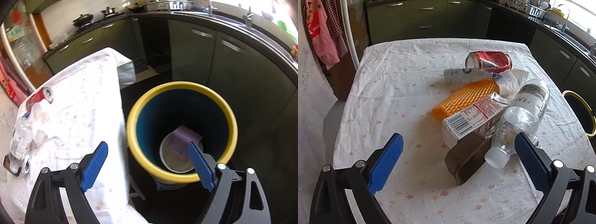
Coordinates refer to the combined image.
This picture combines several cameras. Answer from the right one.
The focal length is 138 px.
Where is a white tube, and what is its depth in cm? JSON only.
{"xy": [467, 76], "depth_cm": 28.7}
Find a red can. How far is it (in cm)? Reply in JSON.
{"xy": [489, 60], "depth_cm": 30.9}
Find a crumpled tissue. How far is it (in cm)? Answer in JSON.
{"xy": [513, 82], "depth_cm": 27.8}
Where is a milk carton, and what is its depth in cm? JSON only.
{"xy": [473, 121], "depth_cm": 19.0}
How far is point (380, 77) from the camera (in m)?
0.300
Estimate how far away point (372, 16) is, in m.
1.026
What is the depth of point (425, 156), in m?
0.197
